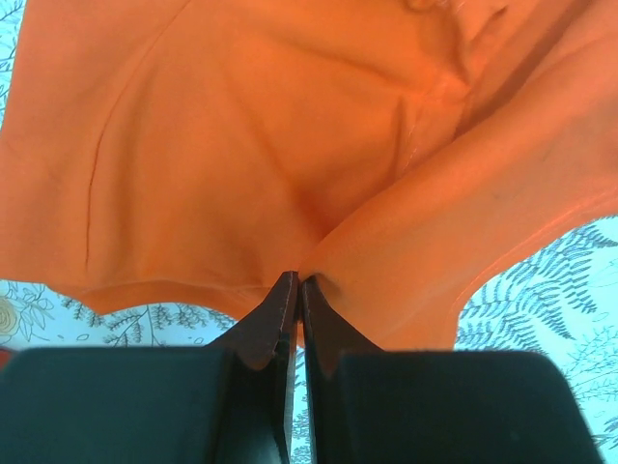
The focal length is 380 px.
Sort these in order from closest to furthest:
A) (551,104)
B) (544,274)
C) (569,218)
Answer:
1. (551,104)
2. (569,218)
3. (544,274)

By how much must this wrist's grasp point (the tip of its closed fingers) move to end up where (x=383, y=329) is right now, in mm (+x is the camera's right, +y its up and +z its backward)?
(41, -27, -32)

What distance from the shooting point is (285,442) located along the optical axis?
0.07m

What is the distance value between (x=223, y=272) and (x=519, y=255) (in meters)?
0.15

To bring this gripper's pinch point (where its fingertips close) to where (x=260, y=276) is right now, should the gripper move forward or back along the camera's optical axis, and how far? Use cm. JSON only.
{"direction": "forward", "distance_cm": 5.3}

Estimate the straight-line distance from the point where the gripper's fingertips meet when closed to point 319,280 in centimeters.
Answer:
0.9

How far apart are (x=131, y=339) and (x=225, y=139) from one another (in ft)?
0.49

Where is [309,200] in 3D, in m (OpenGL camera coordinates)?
(0.004, 0.017, -0.189)

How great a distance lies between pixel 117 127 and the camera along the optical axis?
0.17 meters

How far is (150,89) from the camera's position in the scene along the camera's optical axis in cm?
16.9

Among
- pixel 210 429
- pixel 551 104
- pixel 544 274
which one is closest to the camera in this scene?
pixel 210 429

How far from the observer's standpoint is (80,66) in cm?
16.3

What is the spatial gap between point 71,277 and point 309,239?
12.3 centimetres

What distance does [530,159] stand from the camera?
159 mm

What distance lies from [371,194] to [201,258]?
0.308 ft

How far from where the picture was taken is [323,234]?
0.19 meters

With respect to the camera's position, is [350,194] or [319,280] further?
[350,194]

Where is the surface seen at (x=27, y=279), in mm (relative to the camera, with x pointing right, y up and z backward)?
(-142, -23, -194)

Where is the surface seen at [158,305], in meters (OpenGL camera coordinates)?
(-0.087, -0.043, -0.231)

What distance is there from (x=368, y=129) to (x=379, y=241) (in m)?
0.05

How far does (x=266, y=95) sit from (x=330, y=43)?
3.5cm

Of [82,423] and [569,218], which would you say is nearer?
[82,423]

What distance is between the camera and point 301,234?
7.63 inches

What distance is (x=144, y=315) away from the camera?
235mm

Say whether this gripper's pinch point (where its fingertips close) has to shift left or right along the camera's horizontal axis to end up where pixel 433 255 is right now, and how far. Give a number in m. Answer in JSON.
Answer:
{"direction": "right", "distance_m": 0.062}

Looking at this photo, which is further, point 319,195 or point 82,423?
point 319,195

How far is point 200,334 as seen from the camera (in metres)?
0.24
